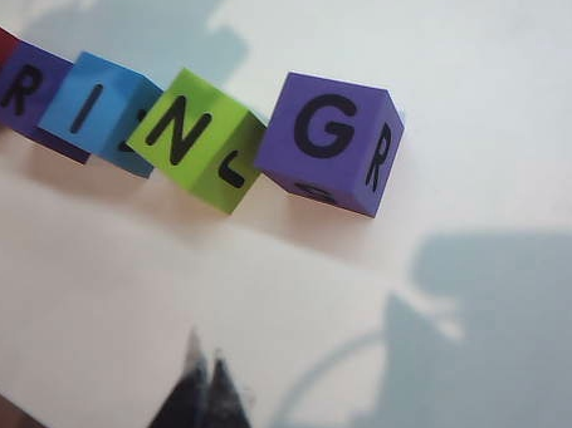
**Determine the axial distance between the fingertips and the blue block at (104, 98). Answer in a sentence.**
To be level with the blue block at (104, 98), the gripper must still advance 8.6 inches.

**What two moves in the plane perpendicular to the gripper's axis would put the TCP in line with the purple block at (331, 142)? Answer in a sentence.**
The sideways and vertical offset from the gripper's axis to the purple block at (331, 142) is 1.5 inches right and 2.0 inches down.

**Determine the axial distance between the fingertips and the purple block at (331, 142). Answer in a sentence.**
To be level with the purple block at (331, 142), the gripper must still advance 6.2 inches.

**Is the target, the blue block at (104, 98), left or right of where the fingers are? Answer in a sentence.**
To line up with the blue block at (104, 98), the gripper must shift left.

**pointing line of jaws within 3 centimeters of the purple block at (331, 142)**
no

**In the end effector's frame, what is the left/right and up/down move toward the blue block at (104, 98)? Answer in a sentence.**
In the end effector's frame, pointing the fingers straight at the blue block at (104, 98) calls for a shift of 3.2 inches left and 2.4 inches down.

